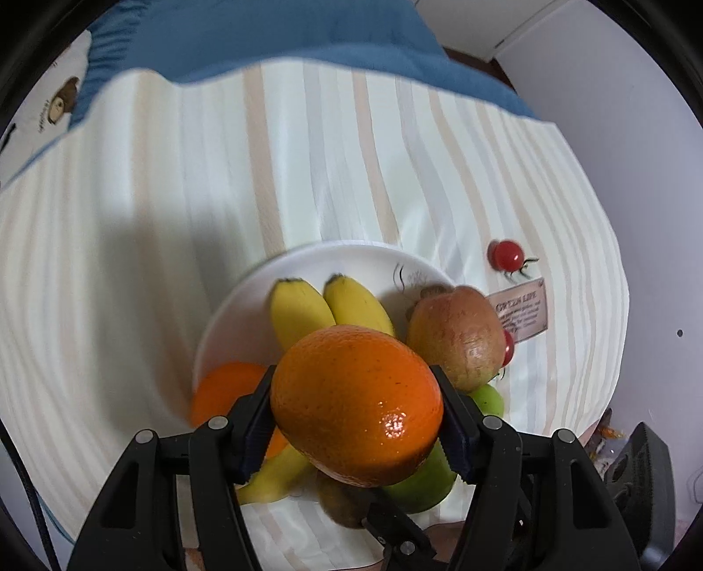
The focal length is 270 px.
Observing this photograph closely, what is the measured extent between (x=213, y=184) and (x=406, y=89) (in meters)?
0.168

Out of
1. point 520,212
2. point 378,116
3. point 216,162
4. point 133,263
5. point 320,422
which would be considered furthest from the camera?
point 520,212

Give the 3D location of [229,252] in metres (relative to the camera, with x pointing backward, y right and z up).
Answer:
(-0.144, -0.071, 0.026)

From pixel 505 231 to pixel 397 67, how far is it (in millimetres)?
172

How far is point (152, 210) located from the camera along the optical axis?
0.108 metres

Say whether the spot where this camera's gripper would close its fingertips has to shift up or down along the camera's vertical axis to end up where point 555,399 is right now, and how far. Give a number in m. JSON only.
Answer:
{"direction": "down", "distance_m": 0.070}

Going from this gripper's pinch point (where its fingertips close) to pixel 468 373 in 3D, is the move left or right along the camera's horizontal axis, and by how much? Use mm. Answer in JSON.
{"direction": "right", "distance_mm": 64}

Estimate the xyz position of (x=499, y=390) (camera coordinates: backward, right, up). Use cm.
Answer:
(-19.8, 12.6, -7.9)

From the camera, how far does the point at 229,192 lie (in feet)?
0.460

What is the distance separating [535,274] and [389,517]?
0.214 metres

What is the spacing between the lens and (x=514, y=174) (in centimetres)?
21.0

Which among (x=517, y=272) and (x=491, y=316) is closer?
(x=491, y=316)

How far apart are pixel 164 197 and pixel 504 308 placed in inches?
9.67

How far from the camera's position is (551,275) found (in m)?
0.201

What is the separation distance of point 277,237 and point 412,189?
0.101m

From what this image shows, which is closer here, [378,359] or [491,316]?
[378,359]

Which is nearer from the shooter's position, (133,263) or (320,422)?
(320,422)

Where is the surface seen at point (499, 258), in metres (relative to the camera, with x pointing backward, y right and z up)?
(-0.187, 0.114, 0.030)

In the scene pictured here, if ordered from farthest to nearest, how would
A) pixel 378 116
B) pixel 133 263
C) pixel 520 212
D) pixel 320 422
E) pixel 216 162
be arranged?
1. pixel 520 212
2. pixel 378 116
3. pixel 216 162
4. pixel 133 263
5. pixel 320 422

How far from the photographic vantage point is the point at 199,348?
5.19 inches

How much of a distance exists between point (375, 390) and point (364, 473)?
0.027m

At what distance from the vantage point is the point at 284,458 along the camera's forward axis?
14.7 cm

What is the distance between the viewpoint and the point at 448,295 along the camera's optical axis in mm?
142

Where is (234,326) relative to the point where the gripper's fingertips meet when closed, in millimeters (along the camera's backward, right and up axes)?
(-10, -65, 19)

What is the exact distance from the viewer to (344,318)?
0.517 feet

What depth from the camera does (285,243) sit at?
0.509 feet

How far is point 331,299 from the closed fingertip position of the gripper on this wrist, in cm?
4.6
